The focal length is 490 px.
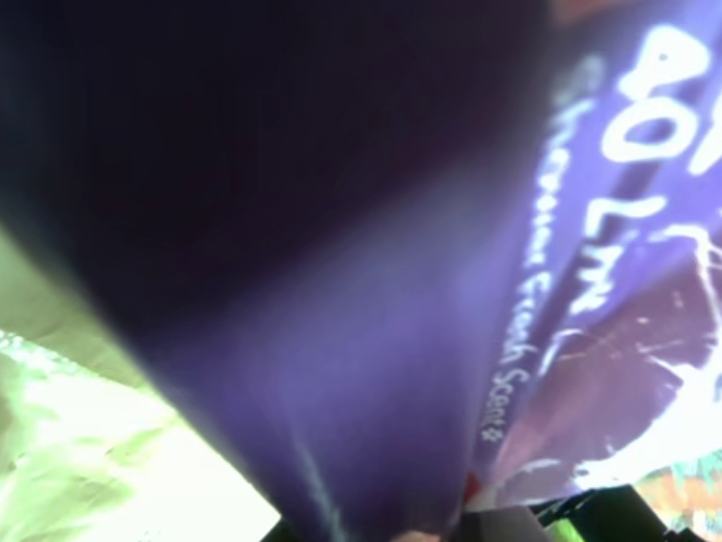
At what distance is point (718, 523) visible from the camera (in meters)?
0.916

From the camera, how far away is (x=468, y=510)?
0.061 metres

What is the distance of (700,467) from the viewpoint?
929 mm

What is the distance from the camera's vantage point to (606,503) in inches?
15.62
